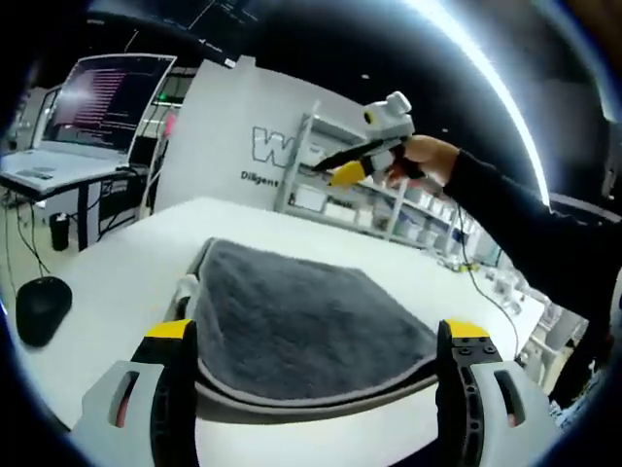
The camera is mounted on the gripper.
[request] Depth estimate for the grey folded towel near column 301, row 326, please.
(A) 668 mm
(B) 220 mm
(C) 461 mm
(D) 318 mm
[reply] B
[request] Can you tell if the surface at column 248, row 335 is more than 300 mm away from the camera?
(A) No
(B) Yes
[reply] A
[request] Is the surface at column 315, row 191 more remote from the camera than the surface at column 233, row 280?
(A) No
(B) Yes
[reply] B
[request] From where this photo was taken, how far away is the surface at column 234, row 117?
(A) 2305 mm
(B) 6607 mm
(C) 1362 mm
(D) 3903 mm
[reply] A
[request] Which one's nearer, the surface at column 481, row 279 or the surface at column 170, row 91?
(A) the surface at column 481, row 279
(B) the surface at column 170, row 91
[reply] A
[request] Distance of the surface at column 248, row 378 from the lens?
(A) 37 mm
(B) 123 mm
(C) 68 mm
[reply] B
